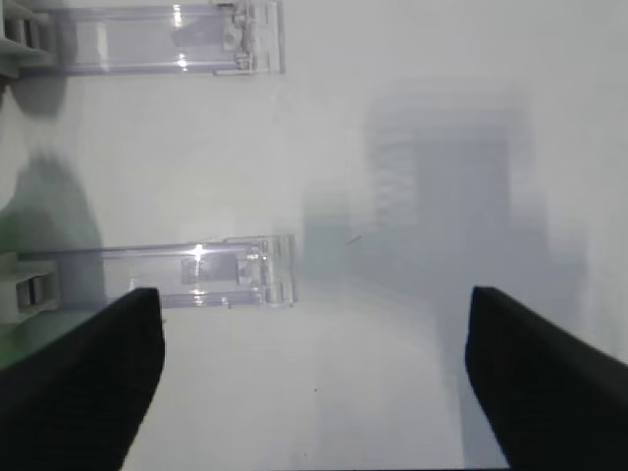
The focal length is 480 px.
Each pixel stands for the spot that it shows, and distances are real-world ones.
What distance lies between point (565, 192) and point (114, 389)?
9.60 inches

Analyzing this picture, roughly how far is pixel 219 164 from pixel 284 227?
49 mm

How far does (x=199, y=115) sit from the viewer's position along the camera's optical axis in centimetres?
25.9

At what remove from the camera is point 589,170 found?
0.849 feet

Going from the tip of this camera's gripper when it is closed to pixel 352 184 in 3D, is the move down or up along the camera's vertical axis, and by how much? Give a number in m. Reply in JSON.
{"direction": "up", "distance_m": 0.045}

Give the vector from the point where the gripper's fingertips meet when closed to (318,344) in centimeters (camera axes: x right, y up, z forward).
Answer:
(0.1, -4.4, 14.5)

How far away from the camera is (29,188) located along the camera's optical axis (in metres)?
0.26

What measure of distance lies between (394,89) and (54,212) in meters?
0.20

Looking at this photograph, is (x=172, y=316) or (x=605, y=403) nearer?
(x=605, y=403)

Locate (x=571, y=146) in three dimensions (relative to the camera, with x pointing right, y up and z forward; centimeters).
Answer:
(13.6, 3.9, 25.8)

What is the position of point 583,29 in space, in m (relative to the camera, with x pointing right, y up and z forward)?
(0.140, 0.100, 0.254)

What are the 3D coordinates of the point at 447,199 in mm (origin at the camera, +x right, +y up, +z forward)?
(71, 11, 260)

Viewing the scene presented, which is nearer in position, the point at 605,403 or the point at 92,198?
the point at 605,403

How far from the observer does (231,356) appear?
0.883ft

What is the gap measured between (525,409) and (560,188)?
19.6 centimetres

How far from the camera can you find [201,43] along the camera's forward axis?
256mm

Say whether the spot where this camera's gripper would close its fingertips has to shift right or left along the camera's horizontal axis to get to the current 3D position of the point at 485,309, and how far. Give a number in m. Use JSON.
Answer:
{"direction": "right", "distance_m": 0.039}

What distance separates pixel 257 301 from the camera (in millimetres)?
266

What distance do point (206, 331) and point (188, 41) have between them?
0.516 feet

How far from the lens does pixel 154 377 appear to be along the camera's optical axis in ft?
0.38

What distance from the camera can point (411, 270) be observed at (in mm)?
263

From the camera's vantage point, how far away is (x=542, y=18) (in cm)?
25.4

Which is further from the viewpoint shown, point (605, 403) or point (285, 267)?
point (285, 267)

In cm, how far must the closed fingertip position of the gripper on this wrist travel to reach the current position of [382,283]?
14.7

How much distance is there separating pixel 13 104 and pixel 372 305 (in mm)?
222
